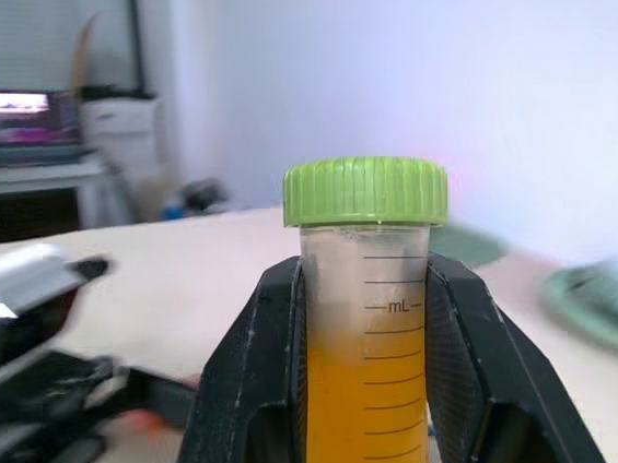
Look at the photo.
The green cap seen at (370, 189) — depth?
Maybe 8.2 cm.
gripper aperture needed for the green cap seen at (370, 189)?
1.2 cm, roughly.
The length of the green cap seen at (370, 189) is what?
I'd guess 3.4 cm.
